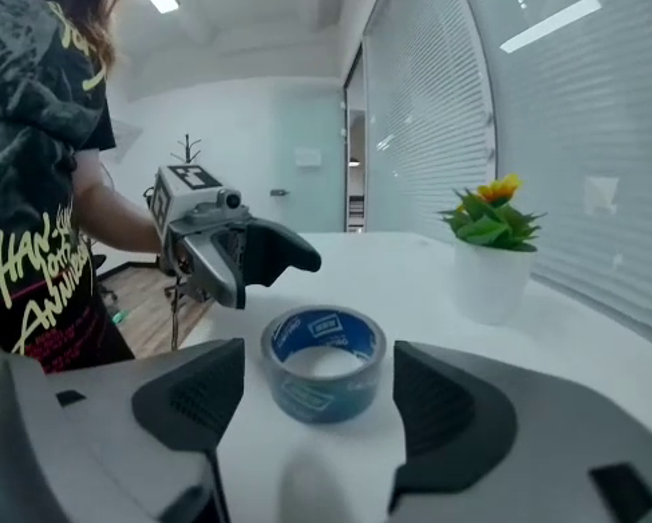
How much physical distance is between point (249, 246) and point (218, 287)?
9.6 cm

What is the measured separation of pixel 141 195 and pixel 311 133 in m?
2.353

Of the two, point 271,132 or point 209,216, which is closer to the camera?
point 209,216

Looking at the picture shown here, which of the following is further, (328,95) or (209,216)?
(328,95)

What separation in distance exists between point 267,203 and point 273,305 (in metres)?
2.123

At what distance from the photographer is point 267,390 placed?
0.487 ft

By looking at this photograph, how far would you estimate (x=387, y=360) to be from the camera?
18.0 centimetres

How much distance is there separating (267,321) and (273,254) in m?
0.083

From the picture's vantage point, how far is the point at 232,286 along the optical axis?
0.472ft

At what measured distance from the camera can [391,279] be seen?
365 millimetres

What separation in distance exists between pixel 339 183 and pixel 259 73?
65.99 inches

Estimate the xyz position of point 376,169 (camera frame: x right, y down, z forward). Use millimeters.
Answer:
(335, -590, 1209)

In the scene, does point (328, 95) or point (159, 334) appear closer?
point (159, 334)

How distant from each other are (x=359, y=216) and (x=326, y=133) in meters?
1.107

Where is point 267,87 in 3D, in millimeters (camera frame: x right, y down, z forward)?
(-668, -1991, 1788)

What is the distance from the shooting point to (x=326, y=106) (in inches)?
75.55

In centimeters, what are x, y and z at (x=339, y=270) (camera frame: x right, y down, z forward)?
(2.7, 1.8, 41.1)

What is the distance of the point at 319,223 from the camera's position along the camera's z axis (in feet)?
7.601

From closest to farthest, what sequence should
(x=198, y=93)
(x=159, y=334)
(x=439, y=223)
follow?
(x=439, y=223) < (x=159, y=334) < (x=198, y=93)

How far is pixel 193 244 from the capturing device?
0.534ft

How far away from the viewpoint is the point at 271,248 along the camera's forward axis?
240mm

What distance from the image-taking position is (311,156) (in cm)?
207.1

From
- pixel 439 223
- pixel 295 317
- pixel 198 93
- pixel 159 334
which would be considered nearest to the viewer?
pixel 295 317
